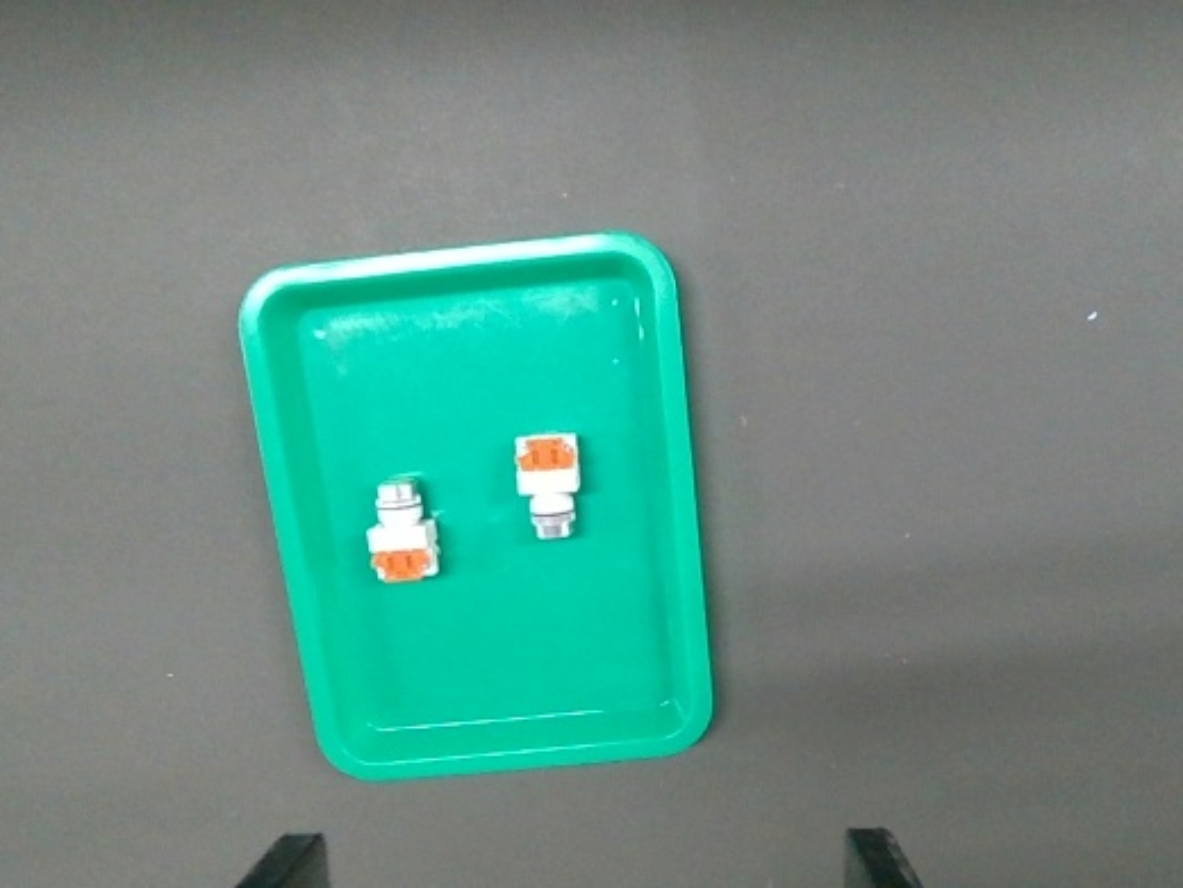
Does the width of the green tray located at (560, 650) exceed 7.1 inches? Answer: Yes.
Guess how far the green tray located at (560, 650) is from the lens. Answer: 23.5 inches.
